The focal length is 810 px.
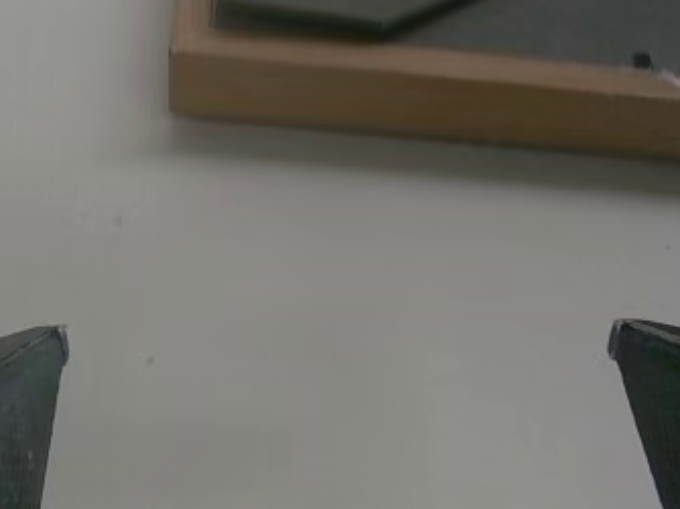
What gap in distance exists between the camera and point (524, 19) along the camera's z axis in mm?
233

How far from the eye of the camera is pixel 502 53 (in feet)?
0.736

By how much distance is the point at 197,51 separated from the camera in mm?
206

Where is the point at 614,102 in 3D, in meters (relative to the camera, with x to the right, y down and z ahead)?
(0.073, -0.041, 0.225)

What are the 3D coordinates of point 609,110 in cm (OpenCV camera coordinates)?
(7.3, -3.9, 22.8)

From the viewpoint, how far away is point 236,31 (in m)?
0.212

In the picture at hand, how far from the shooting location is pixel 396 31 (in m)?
0.222

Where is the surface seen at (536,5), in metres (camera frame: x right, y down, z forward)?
(0.055, -0.071, 0.238)

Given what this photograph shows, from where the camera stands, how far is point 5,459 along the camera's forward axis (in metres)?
0.075

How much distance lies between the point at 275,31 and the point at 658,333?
14.7cm

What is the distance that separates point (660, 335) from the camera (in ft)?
0.315

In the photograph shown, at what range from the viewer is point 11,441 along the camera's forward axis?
3.03 inches

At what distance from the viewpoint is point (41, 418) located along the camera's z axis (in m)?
0.088
